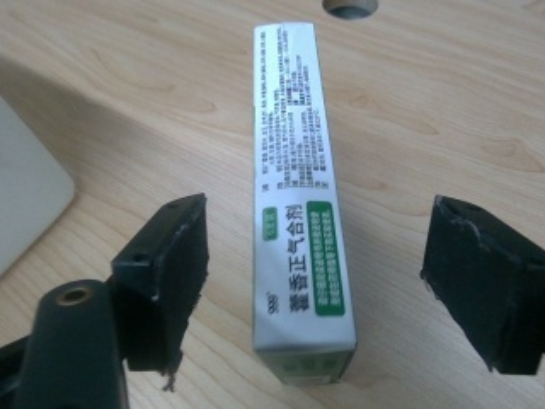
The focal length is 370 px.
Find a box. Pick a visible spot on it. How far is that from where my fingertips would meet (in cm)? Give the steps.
Where the fingertips would meet: at (309, 232), depth ≈ 11.2 cm
Box: at (304, 331), depth ≈ 9.8 cm
Forward = object depth - fingertip depth = 9.8 - 11.2 = -1.4 cm
Right of the fingertips ≈ -0.2 cm
Down from the fingertips ≈ 2.5 cm
Total distance = sqrt(forward^2 + right^2 + down^2) = sqrt((-1.4)^2 + (-0.2)^2 + 2.5^2) = 2.9 cm
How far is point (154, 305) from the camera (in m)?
0.071
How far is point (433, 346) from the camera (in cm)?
18.0
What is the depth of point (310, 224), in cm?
11.3
